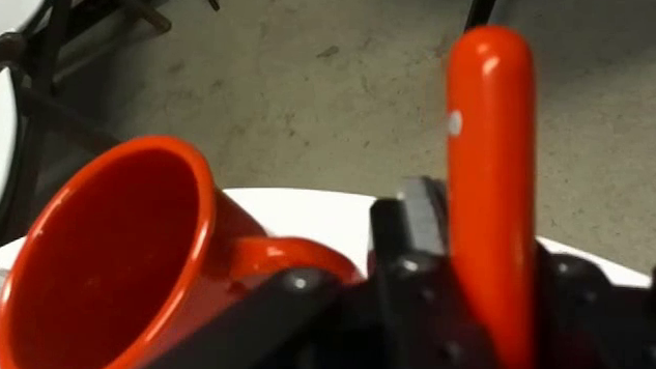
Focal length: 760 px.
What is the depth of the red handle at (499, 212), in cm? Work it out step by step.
True size ≈ 1.3 cm
Edge pixels: (449, 213), (533, 212)
Size in pixels = √((533 - 449)² + (213 - 212)²) = 84 px
Depth = focal length · true size / size in pixels = 760 · 1.3 / 84 = 11.8 cm
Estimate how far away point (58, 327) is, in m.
0.265
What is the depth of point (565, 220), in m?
1.095
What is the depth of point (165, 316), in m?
0.208
